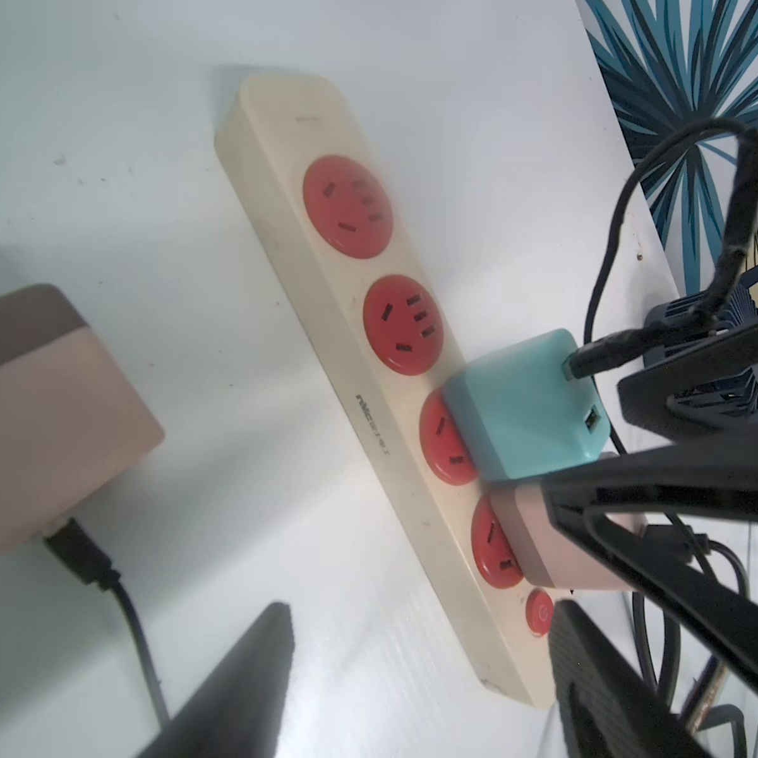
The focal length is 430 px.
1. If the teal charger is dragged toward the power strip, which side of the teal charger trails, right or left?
Right.
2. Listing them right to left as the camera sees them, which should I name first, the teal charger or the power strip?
The teal charger.
